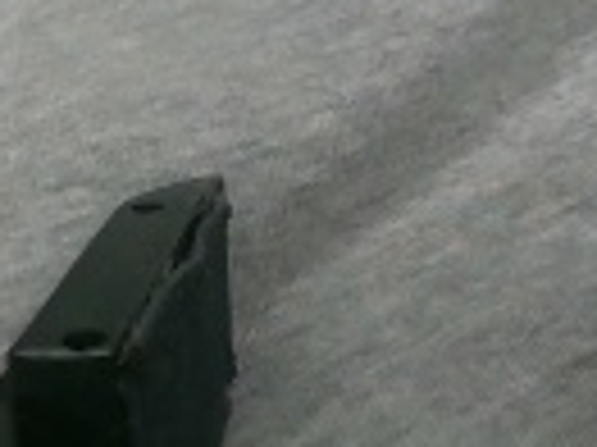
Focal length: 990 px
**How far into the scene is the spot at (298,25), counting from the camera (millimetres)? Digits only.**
111

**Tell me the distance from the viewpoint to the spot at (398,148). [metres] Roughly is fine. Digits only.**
0.10

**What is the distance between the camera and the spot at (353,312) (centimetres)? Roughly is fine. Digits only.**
10

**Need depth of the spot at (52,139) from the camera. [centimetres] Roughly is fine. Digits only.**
10

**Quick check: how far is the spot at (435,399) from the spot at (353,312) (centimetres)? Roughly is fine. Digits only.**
1

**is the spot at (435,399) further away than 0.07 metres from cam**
yes

